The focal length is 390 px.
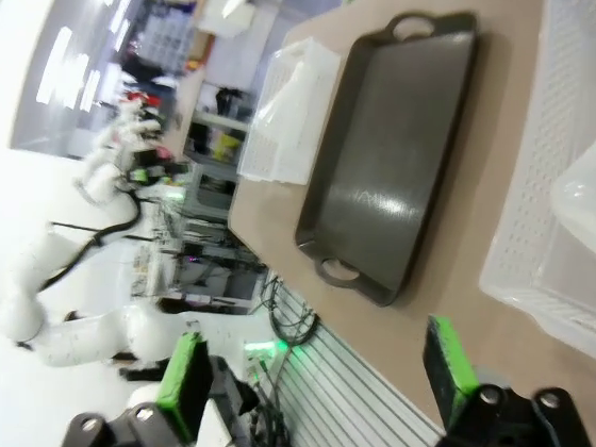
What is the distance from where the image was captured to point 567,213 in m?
0.235

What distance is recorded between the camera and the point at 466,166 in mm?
413

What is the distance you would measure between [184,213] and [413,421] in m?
2.132

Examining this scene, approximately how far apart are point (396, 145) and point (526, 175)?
0.263 metres

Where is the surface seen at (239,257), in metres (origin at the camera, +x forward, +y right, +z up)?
(2.742, -0.417, -0.238)

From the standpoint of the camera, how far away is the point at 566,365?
0.265 m

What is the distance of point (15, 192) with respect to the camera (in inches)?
141.86

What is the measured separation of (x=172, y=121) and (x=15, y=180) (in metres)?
2.392

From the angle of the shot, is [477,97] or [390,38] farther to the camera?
[390,38]

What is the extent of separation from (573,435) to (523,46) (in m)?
0.432

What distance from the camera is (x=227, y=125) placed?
2417mm

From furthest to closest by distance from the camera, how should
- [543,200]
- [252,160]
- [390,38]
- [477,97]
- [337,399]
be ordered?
[252,160]
[337,399]
[390,38]
[477,97]
[543,200]

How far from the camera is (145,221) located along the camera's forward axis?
2.930 metres

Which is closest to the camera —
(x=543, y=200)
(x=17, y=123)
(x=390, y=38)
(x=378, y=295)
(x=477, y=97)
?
(x=543, y=200)

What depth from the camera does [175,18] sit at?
5861 millimetres

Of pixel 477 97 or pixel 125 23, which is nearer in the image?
pixel 477 97

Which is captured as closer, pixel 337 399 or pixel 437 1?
pixel 437 1

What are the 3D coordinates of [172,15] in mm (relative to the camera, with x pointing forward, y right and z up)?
(5828, -2187, 3646)

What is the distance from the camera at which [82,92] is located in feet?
18.681

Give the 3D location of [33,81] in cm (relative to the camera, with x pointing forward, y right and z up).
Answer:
(378.3, -329.2, 181.4)

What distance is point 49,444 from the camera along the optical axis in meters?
2.318

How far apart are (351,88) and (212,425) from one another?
1096 millimetres

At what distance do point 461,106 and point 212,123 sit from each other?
2.251 metres
